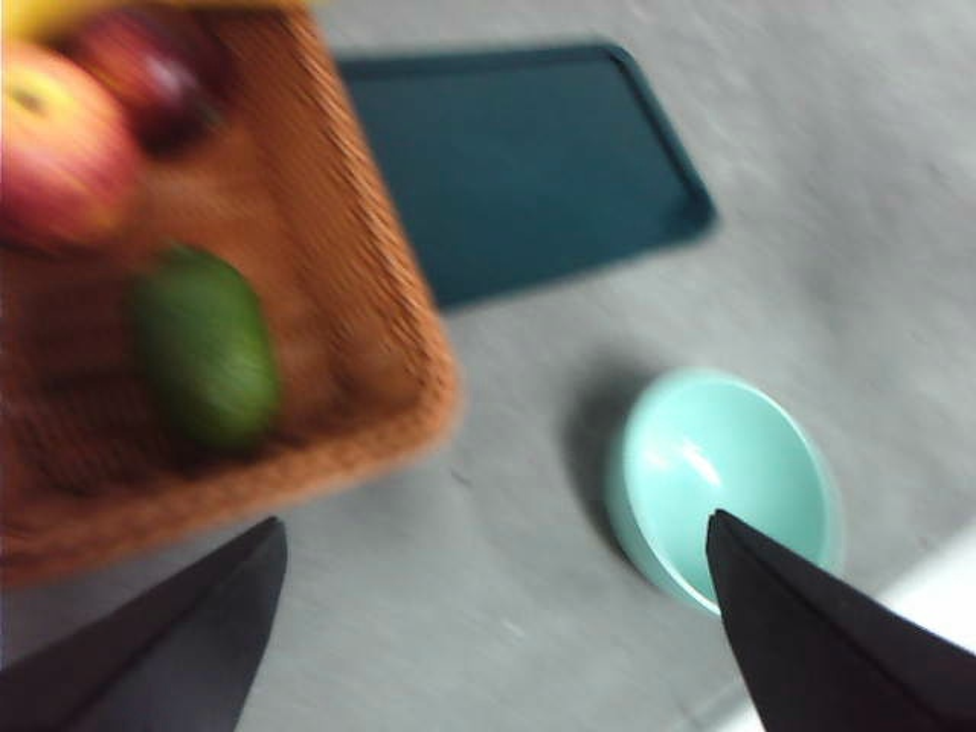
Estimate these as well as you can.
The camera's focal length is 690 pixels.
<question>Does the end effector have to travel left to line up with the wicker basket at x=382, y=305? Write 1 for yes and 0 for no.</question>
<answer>1</answer>
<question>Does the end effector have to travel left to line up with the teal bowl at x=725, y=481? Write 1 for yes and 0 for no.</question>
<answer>0</answer>
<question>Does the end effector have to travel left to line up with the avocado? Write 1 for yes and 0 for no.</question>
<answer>1</answer>
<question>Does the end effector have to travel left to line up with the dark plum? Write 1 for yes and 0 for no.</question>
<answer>1</answer>
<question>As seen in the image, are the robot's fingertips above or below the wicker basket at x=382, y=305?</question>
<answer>below</answer>
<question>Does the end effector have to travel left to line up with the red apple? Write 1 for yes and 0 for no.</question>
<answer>1</answer>
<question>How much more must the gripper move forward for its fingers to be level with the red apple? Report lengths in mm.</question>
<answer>163 millimetres</answer>
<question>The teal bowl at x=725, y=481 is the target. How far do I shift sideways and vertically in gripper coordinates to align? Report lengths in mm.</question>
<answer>right: 130 millimetres / down: 133 millimetres</answer>
